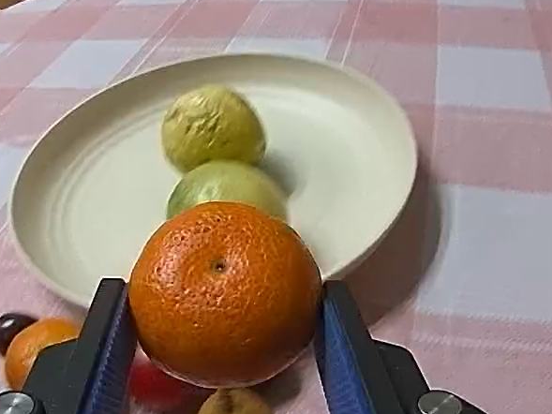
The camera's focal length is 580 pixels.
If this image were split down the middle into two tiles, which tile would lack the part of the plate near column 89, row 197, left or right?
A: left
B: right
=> B
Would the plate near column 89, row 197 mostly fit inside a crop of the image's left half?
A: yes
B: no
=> A
